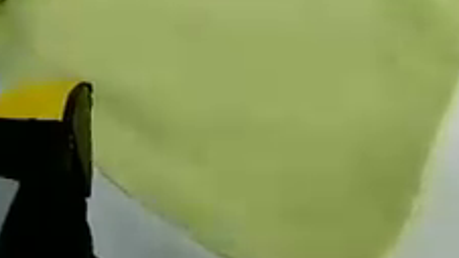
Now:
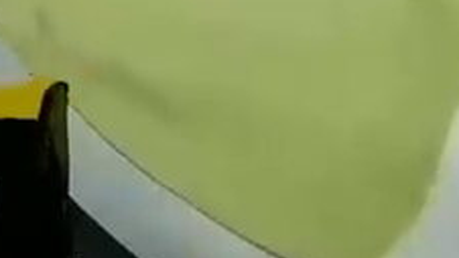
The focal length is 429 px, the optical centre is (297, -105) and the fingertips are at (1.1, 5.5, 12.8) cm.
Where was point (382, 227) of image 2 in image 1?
[366, 245]
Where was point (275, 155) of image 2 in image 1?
[258, 173]
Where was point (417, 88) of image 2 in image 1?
[400, 97]
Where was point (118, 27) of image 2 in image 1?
[97, 38]
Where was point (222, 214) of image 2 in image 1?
[209, 236]
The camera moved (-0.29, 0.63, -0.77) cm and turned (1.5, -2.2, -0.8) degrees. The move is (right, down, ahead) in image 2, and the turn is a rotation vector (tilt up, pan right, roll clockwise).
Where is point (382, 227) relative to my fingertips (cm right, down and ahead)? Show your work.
Match in image 1: (366, 245)
Lens distortion: too large to triangulate
Depth by eye: about 12.2 cm
Right of the camera: about 3.2 cm
Down from the camera: about 12.4 cm
From the fingertips = (right, down, depth) - fingertips = (3.2, 12.4, 12.2) - (1.1, 5.5, 12.8) = (2.1, 6.9, -0.6) cm
Would the fingertips close on that exact spot? no
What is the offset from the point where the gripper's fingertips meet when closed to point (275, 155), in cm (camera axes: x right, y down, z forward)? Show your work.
Match in image 1: (258, 173)
Lens distortion: too large to triangulate
Depth by eye: about 15.1 cm
Right of the camera: about -0.9 cm
Down from the camera: about 10.6 cm
From the fingertips = (right, down, depth) - fingertips = (-0.9, 10.6, 15.1) - (1.1, 5.5, 12.8) = (-2.0, 5.1, 2.3) cm
Would the fingertips close on that exact spot? no
